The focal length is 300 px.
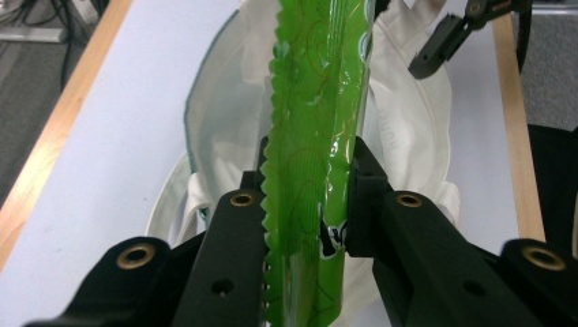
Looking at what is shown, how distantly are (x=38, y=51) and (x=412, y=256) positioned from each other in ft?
6.020

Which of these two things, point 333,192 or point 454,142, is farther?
point 454,142

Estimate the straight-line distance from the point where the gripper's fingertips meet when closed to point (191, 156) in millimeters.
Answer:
113

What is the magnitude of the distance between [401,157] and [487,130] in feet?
0.434

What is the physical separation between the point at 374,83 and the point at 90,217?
13.46 inches

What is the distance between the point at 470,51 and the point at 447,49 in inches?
8.11

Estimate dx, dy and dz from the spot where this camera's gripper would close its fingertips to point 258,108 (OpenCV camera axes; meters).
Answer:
(-0.038, -0.055, 0.211)

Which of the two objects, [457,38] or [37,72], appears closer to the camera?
[457,38]

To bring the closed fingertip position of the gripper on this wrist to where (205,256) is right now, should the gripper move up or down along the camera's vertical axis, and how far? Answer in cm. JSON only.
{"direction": "down", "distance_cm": 2.3}

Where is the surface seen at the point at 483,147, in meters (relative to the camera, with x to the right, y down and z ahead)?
(0.204, -0.017, 0.309)

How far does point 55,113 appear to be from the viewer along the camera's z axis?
40.9 cm

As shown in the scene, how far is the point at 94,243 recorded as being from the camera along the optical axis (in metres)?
0.310

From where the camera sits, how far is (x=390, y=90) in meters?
0.308

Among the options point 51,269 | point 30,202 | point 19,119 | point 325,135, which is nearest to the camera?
point 325,135

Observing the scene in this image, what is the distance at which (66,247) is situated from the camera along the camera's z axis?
1.024ft

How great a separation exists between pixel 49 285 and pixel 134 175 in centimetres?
13.5

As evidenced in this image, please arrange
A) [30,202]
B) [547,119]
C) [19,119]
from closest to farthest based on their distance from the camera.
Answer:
1. [30,202]
2. [547,119]
3. [19,119]

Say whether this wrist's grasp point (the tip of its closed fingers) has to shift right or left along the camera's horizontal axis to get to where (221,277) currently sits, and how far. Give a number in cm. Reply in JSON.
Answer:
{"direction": "left", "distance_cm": 1.7}

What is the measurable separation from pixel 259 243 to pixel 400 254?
0.032 m

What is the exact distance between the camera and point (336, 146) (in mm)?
82

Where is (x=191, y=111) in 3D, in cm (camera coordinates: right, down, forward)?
(-6.8, -3.7, 20.8)

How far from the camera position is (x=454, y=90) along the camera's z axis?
338 mm

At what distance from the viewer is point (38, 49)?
1359 millimetres

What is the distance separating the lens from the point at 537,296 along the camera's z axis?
0.054 m

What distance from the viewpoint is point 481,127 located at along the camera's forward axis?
1.042ft

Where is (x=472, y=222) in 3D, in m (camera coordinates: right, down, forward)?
(0.175, 0.056, 0.281)

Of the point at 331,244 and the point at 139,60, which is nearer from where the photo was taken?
the point at 331,244
